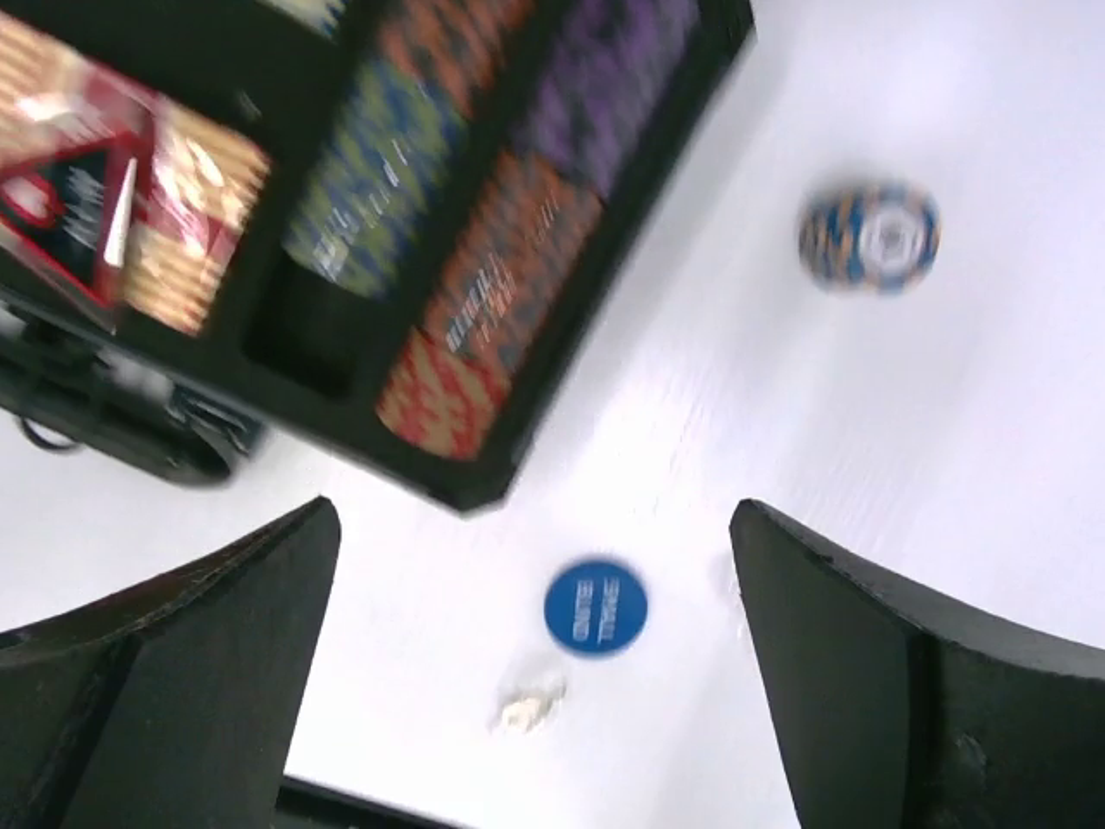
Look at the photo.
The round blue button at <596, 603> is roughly 5 centimetres across.
